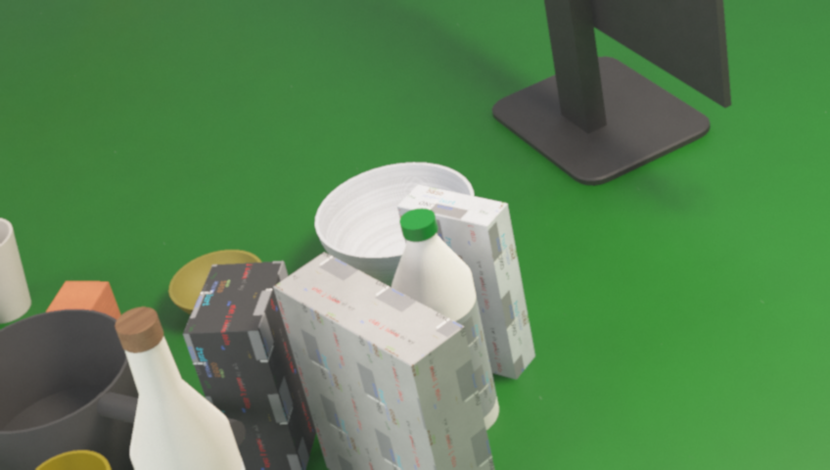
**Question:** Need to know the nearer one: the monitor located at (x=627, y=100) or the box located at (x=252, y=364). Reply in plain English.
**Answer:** Should be the box.

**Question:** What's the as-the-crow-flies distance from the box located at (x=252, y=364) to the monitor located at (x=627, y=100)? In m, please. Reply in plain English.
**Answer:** Approximately 0.65m.

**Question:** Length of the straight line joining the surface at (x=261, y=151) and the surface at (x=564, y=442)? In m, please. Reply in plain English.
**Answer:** I'd say 0.64m.

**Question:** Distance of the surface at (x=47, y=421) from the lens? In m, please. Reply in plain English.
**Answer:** Estimated at 1.50m.

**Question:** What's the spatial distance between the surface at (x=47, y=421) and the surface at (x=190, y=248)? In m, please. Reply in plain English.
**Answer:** Just about 0.28m.

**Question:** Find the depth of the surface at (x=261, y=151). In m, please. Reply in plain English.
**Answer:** I'd estimate 1.84m.

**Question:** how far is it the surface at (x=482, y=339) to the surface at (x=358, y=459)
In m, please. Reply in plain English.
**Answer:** Estimated: 0.15m.

